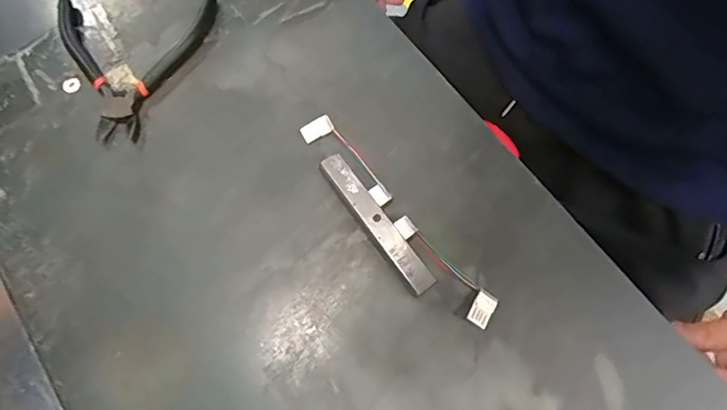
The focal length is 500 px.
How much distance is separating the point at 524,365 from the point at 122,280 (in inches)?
9.39

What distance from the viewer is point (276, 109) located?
0.338 meters

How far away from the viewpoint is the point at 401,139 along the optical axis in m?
0.321

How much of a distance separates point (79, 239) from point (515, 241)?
26.7cm

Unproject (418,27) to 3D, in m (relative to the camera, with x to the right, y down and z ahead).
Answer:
(0.060, -0.193, 0.535)

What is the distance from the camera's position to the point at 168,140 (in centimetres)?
33.4

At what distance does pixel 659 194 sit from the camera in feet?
1.370

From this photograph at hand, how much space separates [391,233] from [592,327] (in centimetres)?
12.5

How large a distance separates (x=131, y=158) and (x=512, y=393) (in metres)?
0.274

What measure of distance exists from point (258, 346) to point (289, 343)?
0.018 metres

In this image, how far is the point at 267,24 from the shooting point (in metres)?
0.357

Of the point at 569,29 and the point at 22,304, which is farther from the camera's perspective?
the point at 569,29

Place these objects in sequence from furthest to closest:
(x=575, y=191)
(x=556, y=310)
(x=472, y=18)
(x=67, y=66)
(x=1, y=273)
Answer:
(x=472, y=18)
(x=575, y=191)
(x=67, y=66)
(x=1, y=273)
(x=556, y=310)

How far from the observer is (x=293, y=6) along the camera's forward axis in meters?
0.360

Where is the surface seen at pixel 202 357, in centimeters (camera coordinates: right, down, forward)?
(-9.0, 8.6, 29.1)

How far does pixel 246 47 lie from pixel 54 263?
0.184m

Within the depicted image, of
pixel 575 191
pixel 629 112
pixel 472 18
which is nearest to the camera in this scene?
pixel 629 112

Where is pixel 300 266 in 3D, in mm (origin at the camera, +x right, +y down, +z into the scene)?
(-37, 36, 303)

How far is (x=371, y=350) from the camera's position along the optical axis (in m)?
0.288

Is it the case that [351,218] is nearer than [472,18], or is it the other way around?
[351,218]

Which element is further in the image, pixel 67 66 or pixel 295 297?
pixel 67 66

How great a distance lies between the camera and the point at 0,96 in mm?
351

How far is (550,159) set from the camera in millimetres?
451
